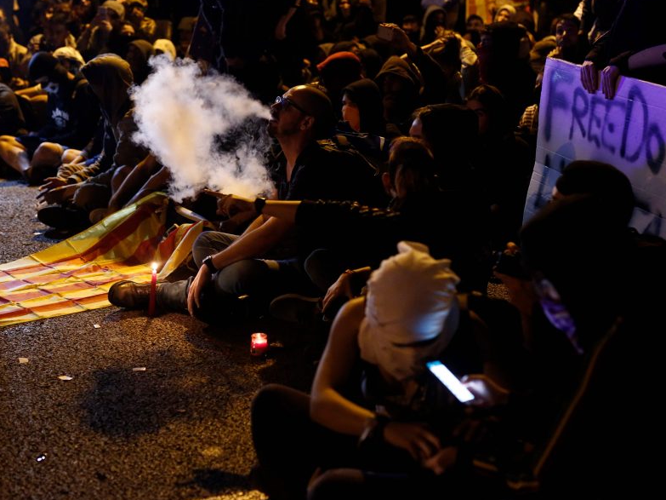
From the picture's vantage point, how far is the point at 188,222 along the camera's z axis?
265 inches

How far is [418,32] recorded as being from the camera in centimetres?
1133

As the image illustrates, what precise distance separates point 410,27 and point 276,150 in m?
5.65

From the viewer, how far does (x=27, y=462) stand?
355 cm

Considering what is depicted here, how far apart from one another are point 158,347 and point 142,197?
7.84ft

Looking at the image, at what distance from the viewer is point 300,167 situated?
4.75 meters

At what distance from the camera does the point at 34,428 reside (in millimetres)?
3843

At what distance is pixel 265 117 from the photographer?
257 inches

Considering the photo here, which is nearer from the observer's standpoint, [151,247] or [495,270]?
[495,270]

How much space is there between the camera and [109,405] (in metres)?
4.11

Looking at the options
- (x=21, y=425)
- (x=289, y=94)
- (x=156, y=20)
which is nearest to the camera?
(x=21, y=425)

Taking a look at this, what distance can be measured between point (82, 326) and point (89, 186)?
2730mm

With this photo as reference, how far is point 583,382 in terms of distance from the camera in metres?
2.22

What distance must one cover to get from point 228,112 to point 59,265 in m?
1.89

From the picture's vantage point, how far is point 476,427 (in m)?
2.35

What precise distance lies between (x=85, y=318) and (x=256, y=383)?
1.60m

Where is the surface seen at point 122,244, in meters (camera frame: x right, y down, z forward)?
(-1.81, -0.05, 6.80)

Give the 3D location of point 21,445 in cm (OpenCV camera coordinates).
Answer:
(-146, 91, 369)

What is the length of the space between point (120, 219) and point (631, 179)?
14.1 ft

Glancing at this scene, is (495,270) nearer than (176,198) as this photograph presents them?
Yes

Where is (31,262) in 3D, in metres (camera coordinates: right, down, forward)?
(-2.51, 0.11, 6.58)

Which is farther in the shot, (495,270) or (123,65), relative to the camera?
(123,65)

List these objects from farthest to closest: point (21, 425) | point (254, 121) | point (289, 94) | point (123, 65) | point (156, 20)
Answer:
point (156, 20)
point (123, 65)
point (254, 121)
point (289, 94)
point (21, 425)
